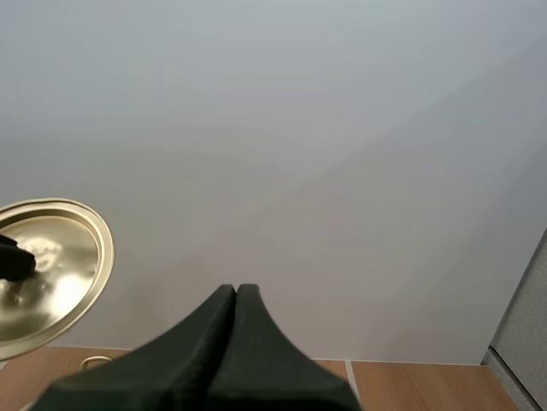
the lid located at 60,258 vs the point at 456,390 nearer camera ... The lid located at 60,258.
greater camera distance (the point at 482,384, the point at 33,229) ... The point at 482,384.
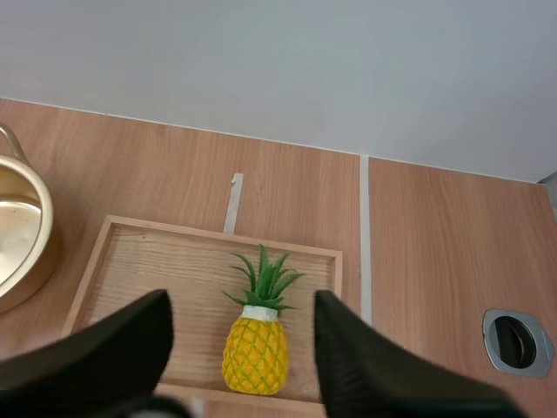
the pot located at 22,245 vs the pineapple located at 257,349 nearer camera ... The pineapple.
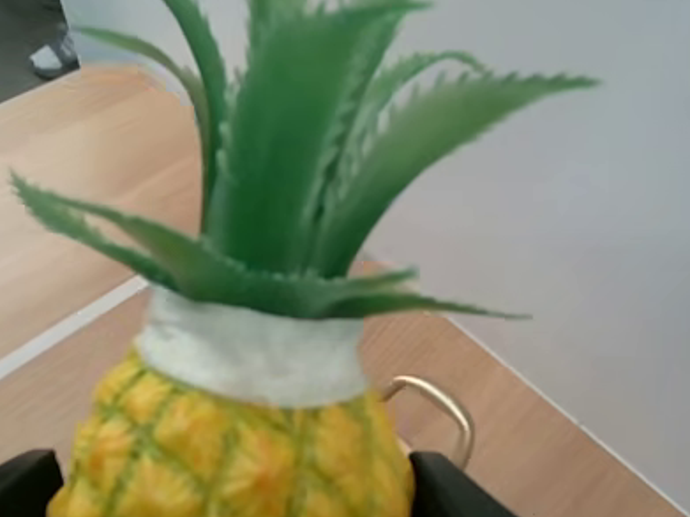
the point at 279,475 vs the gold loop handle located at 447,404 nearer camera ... The point at 279,475.
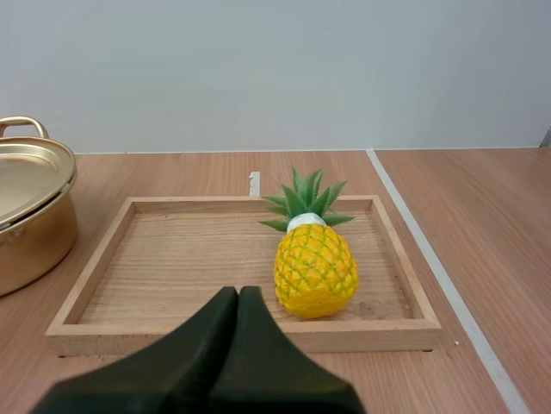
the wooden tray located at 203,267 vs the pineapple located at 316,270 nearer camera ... The pineapple.
